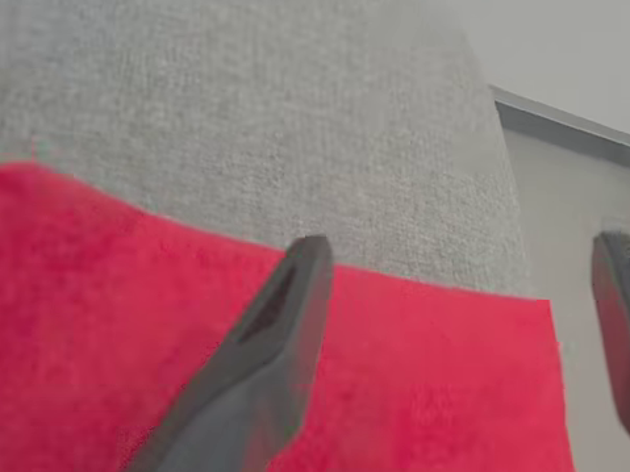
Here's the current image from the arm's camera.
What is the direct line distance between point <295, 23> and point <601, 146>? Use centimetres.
71.7 centimetres

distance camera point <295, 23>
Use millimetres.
Depth: 230 millimetres.

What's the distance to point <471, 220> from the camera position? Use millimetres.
Estimated at 227 millimetres.

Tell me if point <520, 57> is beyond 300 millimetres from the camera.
Yes

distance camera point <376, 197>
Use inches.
8.3 inches from the camera.

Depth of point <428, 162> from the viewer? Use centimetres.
Depth: 23.0 centimetres.

